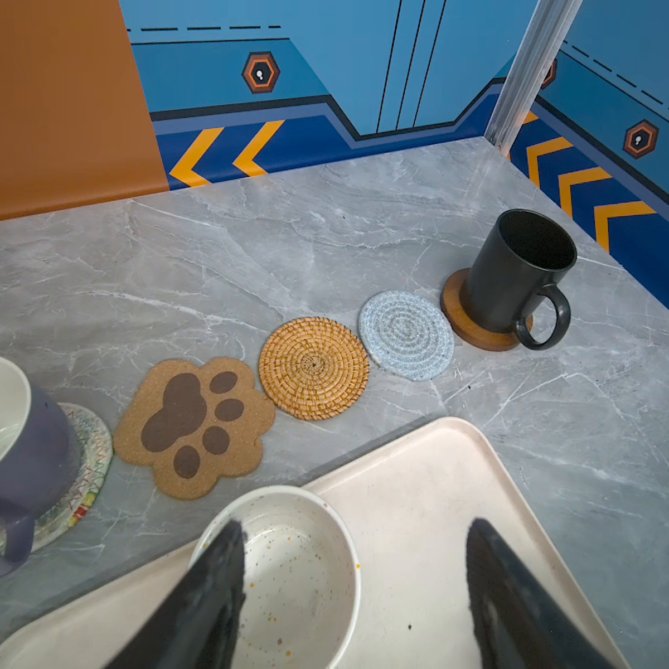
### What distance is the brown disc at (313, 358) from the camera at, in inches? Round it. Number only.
15

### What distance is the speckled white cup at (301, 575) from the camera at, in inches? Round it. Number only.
11

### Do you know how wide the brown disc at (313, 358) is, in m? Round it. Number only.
0.10

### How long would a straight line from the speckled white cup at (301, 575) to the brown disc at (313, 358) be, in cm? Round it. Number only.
17

